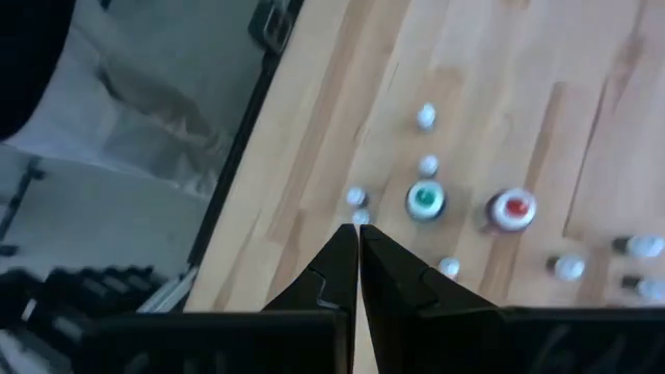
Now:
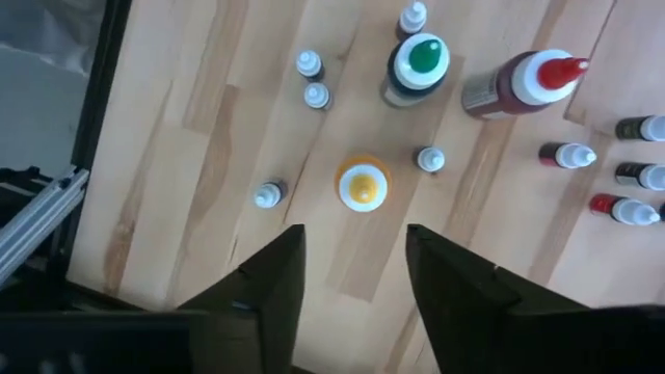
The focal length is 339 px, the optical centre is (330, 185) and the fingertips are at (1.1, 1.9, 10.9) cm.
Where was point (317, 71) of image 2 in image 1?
[361, 201]
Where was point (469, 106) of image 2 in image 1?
[478, 226]
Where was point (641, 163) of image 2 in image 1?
[639, 275]
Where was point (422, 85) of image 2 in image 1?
[426, 215]
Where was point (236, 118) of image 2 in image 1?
[303, 234]
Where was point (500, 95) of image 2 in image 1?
[488, 220]
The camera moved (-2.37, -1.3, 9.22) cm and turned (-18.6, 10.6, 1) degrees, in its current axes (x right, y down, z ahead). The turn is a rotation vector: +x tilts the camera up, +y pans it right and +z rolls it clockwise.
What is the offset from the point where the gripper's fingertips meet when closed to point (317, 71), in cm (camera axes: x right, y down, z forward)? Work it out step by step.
Same point in image 1: (361, 201)
Lens distortion: small
Without the rotation = (361, 201) rotated by (18.6, -10.6, -1) degrees = (297, 88)
Disparity in x = 297 - 317 = -20 px
Pixels from centre = 297 - 330 = -33 px
Depth = (focal length * move right - pixels from centre * move ahead) / disparity = (339 * (-2.37) - (-33) * 9.22) / (-20) = (-803.43 - (-304.26)) / (-20) = -499.17 / (-20) = 25.0 cm
Right of the camera = (x - centre x) * depth / focal length = (317 - 330) * 25.0 / 339 = -1.0 cm
Down from the camera = (y - centre y) * depth / focal length = (71 - 185) * 25.0 / 339 = -8.4 cm
From the fingertips = (right, down, depth) - fingertips = (-1.0, -8.4, 25.0) - (1.1, 1.9, 10.9) = (-2.1, -10.3, 14.1) cm
Between the fingers? no
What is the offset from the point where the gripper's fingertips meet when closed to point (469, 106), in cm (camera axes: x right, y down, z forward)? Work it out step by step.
Same point in image 1: (478, 226)
Lens distortion: small
Without the rotation = (478, 226) rotated by (18.6, -10.6, -1) degrees = (409, 113)
Disparity in x = 409 - 469 = -60 px
Pixels from centre = 409 - 330 = 79 px
Depth = (focal length * move right - pixels from centre * move ahead) / disparity = (339 * (-2.37) - 79 * 9.22) / (-60) = (-803.43 - 728.38) / (-60) = -1531.81 / (-60) = 25.5 cm
Right of the camera = (x - centre x) * depth / focal length = (469 - 330) * 25.5 / 339 = 10.5 cm
Down from the camera = (y - centre y) * depth / focal length = (106 - 185) * 25.5 / 339 = -5.9 cm
From the fingertips = (right, down, depth) - fingertips = (10.5, -5.9, 25.5) - (1.1, 1.9, 10.9) = (9.4, -7.8, 14.6) cm
Between the fingers? no
